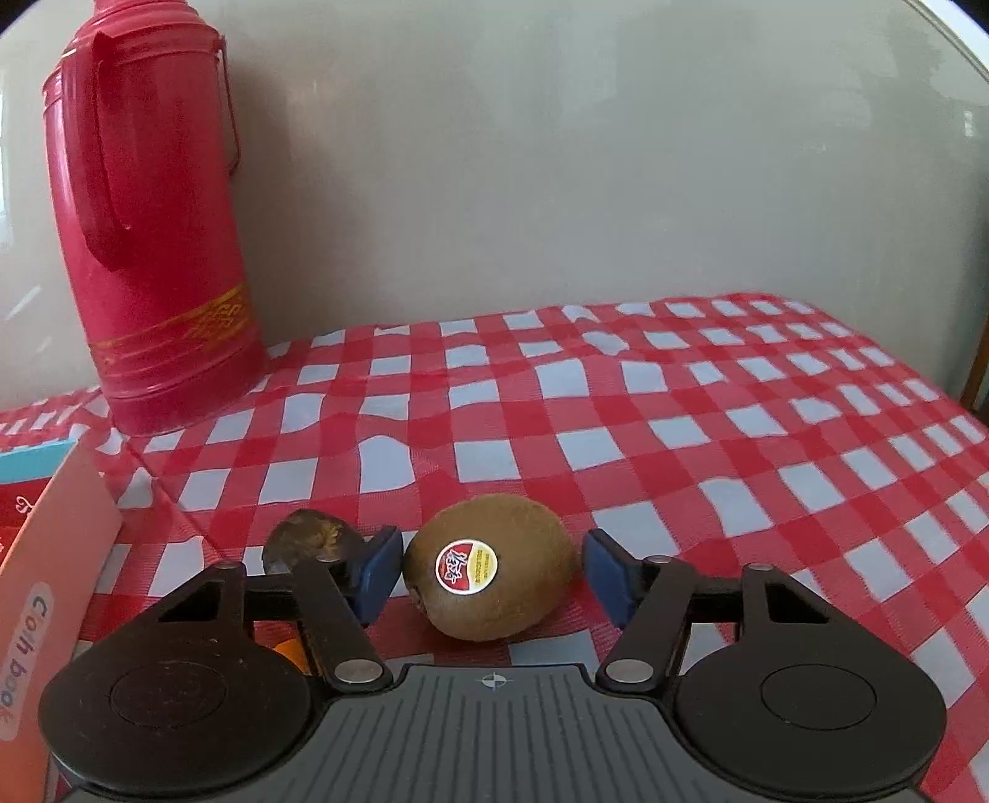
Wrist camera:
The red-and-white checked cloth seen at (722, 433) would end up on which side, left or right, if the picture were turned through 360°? right
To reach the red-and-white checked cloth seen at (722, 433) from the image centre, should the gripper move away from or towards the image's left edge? away from
